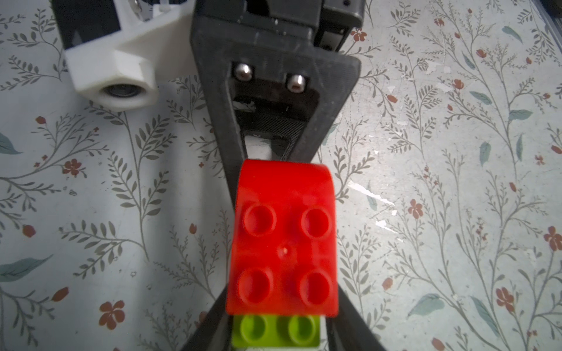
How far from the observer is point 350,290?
14.4 centimetres

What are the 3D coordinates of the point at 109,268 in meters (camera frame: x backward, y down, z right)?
(-0.136, 0.061, -0.119)

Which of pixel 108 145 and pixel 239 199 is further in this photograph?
pixel 108 145

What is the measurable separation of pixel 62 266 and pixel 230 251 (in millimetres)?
114

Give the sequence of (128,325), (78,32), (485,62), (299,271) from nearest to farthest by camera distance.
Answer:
(299,271) → (78,32) → (128,325) → (485,62)

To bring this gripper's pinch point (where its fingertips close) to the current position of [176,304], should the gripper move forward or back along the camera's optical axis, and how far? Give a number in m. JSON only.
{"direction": "forward", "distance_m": 0.038}

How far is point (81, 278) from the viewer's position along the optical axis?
0.134 m

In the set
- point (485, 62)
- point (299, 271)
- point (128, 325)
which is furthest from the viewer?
point (485, 62)

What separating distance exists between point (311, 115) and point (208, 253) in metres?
0.116

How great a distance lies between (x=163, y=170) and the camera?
158mm

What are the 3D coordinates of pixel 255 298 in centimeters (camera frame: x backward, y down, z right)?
(-6.2, 3.7, -0.8)

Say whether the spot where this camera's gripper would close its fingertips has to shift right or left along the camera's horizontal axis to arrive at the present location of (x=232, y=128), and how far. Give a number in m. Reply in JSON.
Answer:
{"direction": "left", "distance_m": 0.023}

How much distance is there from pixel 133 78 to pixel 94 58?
0.016 meters

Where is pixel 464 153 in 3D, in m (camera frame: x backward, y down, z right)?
(-0.184, -0.019, 0.173)

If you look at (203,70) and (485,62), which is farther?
(485,62)

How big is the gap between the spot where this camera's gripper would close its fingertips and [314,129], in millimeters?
74

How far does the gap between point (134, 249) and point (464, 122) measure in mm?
307

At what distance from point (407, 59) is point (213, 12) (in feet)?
0.716

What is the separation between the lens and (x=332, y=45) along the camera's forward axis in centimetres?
9.8

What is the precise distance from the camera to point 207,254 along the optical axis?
0.144 metres

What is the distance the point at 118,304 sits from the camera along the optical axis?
0.131m

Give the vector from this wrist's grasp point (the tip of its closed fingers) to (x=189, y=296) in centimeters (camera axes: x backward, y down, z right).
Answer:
(-4.0, 2.8, -6.3)

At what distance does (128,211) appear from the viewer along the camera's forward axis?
0.147m

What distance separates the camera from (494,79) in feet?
0.693

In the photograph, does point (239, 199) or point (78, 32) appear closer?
point (239, 199)

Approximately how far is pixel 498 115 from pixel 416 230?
0.503 feet

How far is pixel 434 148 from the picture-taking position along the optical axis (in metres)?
0.182
